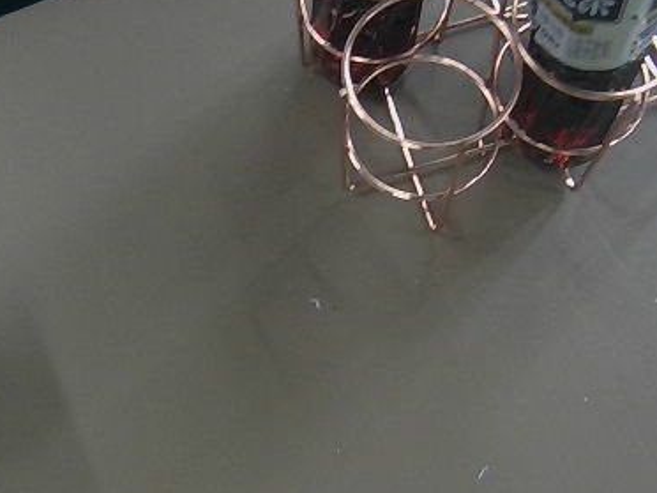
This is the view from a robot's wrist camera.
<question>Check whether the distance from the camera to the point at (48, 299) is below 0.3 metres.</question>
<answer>No.</answer>
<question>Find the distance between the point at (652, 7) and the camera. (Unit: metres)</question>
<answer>Approximately 0.359 metres.</answer>
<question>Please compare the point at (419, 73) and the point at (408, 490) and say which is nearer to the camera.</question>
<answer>The point at (408, 490).</answer>
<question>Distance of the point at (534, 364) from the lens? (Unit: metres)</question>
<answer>Approximately 0.442 metres.</answer>
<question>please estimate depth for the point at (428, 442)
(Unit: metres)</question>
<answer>Approximately 0.429 metres.</answer>
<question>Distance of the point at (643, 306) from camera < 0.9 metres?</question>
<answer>Yes.</answer>
